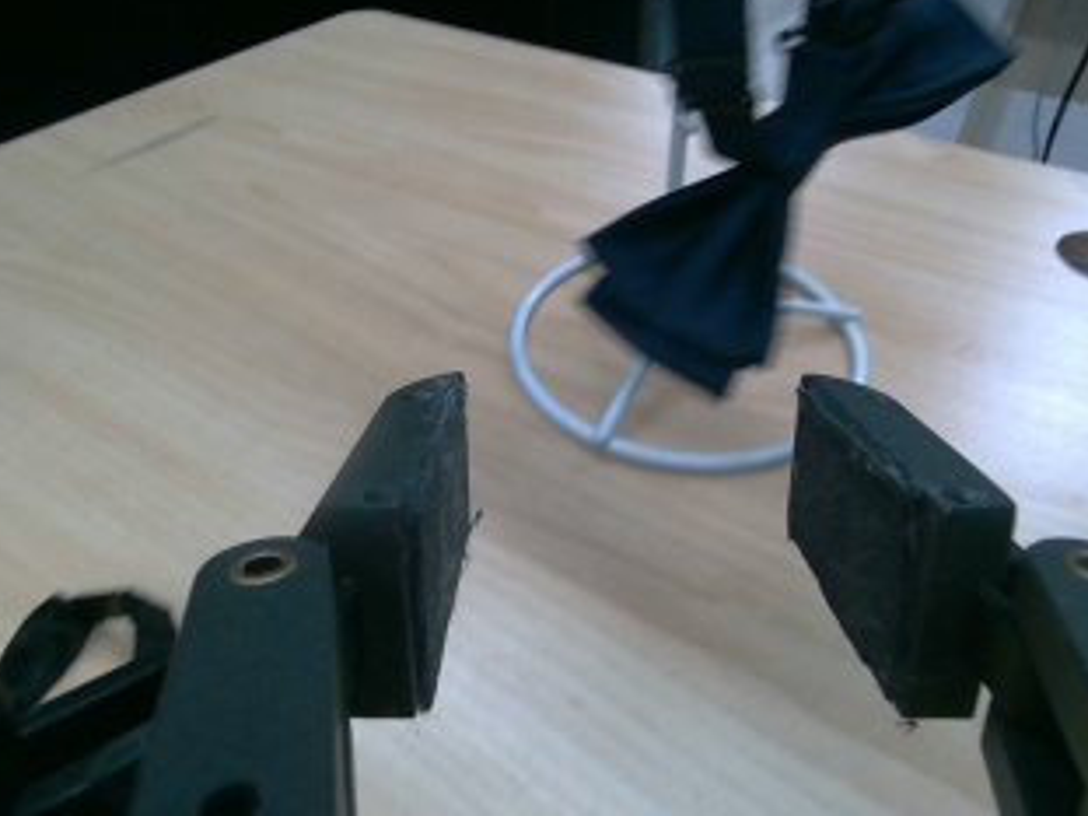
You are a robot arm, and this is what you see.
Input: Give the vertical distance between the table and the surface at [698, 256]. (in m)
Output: about 0.092m
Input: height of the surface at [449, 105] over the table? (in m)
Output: about 0.000m
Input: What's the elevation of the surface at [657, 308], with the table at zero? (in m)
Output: about 0.083m
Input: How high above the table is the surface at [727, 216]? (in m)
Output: about 0.099m
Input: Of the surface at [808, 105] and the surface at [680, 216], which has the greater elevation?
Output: the surface at [808, 105]
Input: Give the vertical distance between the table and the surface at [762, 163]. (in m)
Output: about 0.111m
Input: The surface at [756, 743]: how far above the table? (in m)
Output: about 0.000m
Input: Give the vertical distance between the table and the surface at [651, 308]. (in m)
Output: about 0.083m
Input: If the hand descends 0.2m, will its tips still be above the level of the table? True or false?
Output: false
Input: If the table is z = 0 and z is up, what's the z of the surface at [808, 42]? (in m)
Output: about 0.129m
